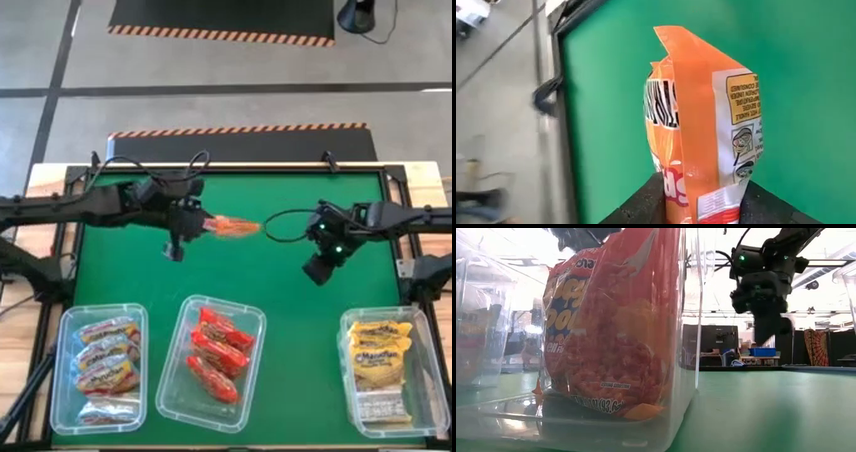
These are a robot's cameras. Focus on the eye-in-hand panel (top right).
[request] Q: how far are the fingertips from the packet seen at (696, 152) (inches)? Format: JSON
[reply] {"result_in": 1.3}
